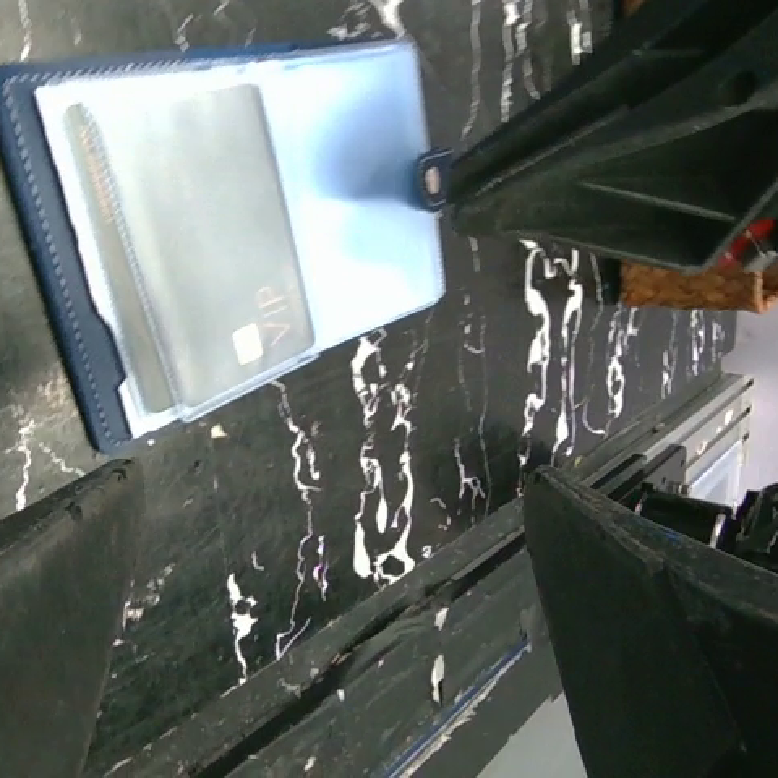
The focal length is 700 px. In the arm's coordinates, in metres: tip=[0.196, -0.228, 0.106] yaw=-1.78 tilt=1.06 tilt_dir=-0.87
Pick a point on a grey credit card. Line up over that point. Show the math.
Grey credit card: at (190, 149)
Spot straight below the gripper: (134, 435)
Offset right in the picture: about 0.015 m
Offset up in the picture: about 0.080 m
Picture right, in the arm's axes = (cos(yaw), sin(yaw)) = (cos(-1.78), sin(-1.78)) = (-0.208, -0.978)
Picture up, in the arm's axes = (-sin(yaw), cos(yaw)) = (0.978, -0.208)
Move = offset right * picture right + offset up * picture up = 0.015 * (-0.208, -0.978) + 0.080 * (0.978, -0.208) = (0.075, -0.031) m
New position = tip + move = (0.196, -0.228) + (0.075, -0.031) = (0.271, -0.259) m
Length of the move = sqrt(0.075^2 + (-0.031)^2) = 0.081 m
Already lined up (within 0.02 m)? 0.081 >= 0.02, so no
